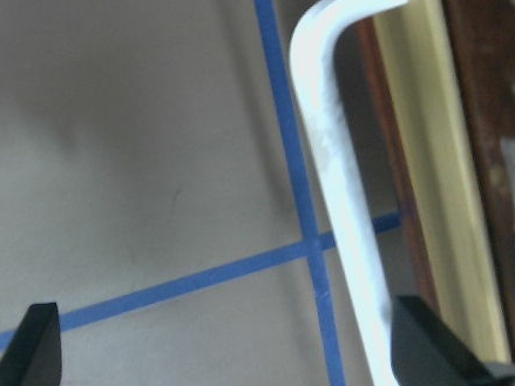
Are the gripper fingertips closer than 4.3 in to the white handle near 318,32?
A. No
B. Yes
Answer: B.
